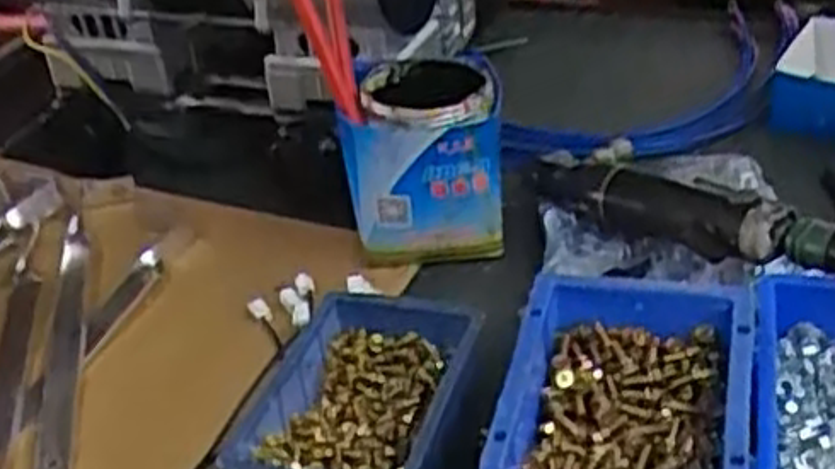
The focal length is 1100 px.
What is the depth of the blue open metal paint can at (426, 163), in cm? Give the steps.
Edge pixels: (460, 56), (459, 260)
True span ≈ 13.4 cm
Apparent span = sqrt((460 - 459)^2 + (260 - 56)^2) = 204 px
Distance from the camera = focal length * true span / apparent span = 1100 * 13.4 / 204 = 72.3 cm
